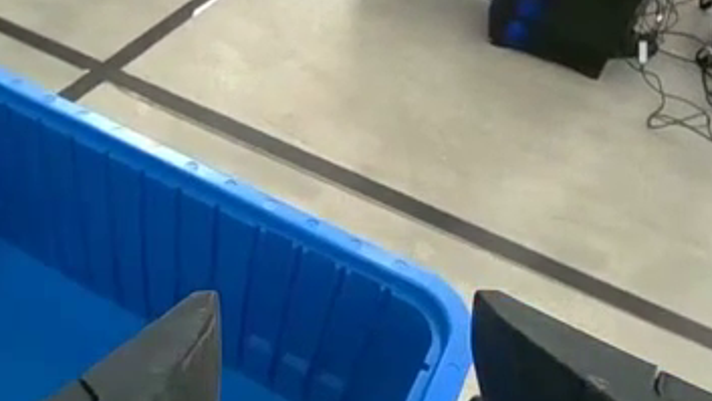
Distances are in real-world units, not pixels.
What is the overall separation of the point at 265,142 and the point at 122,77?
559 millimetres

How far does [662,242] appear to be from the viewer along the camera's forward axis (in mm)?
2079

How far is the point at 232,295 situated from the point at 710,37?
3.082m

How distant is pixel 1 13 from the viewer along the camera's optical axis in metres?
2.293

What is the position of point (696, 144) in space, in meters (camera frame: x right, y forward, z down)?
(1.217, 2.464, -0.203)

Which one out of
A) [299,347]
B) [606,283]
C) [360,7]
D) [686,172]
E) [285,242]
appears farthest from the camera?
[360,7]

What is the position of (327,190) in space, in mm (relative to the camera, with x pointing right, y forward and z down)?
(-89, 1973, -31)

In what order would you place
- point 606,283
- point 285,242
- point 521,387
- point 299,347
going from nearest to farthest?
point 521,387 < point 285,242 < point 299,347 < point 606,283

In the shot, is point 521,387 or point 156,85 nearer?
point 521,387

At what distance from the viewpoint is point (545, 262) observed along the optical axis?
6.329ft

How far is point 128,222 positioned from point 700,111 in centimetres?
260.5

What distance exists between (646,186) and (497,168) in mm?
507

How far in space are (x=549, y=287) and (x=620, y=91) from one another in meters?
1.107

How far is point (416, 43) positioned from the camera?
2.606 meters

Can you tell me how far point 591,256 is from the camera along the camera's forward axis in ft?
6.504

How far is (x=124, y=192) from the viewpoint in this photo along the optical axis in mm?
484

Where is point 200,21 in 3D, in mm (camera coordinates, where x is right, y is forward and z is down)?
(-597, 2474, -687)

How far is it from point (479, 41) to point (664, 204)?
958 mm

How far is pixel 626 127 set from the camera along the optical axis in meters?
2.459

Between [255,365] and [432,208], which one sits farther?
[432,208]

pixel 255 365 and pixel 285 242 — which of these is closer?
pixel 285 242

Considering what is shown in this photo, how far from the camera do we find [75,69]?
215.1 centimetres

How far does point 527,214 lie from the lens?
6.744 feet
